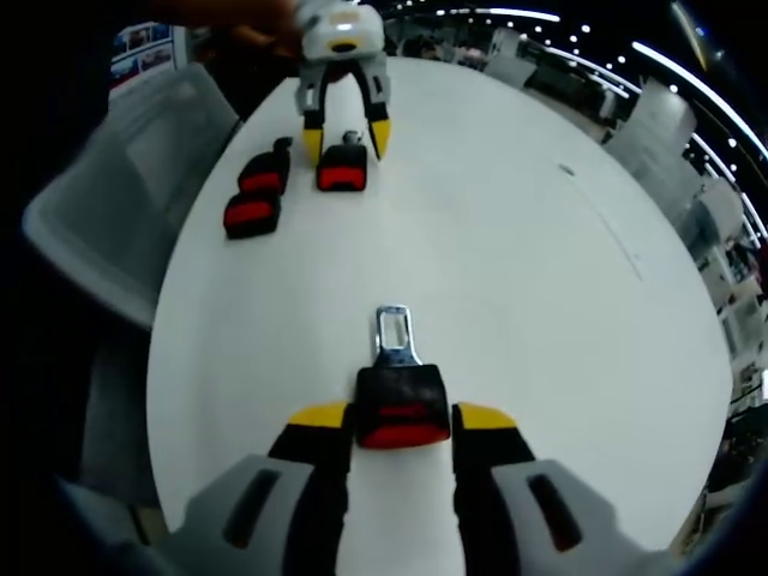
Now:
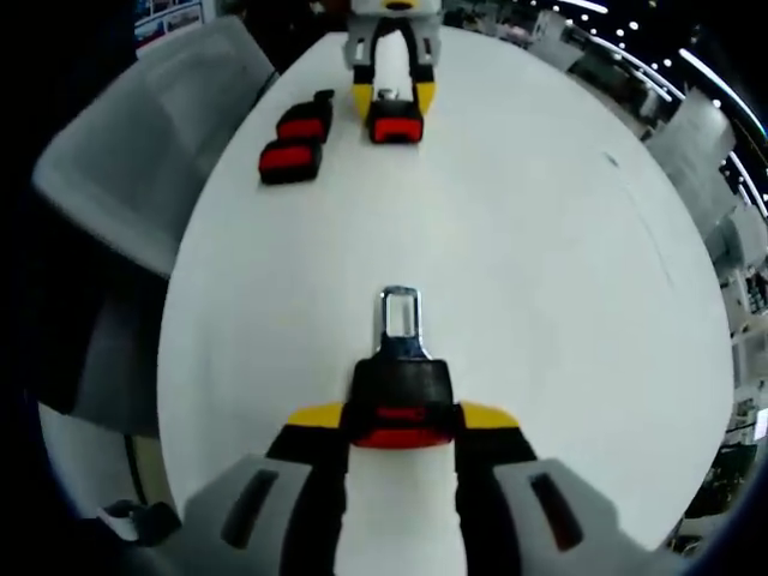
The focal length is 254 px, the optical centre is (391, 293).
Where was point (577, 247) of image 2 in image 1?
[533, 262]
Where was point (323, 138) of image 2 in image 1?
[281, 190]
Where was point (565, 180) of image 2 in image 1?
[518, 198]
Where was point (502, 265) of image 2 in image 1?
[454, 293]
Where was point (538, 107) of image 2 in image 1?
[490, 128]
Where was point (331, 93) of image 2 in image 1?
[289, 140]
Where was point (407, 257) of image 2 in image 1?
[362, 297]
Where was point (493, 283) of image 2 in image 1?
[447, 311]
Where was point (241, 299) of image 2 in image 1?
[217, 347]
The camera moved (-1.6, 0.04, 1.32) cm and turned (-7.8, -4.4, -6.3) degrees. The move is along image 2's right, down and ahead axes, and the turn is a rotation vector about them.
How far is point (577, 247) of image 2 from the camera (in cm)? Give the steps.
Match in image 1: (533, 262)
Lens distortion: too large to triangulate
Estimated depth ≈ 18.7 cm
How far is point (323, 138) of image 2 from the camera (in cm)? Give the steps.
Match in image 1: (281, 190)
Lens distortion: too large to triangulate
Estimated depth ≈ 19.9 cm
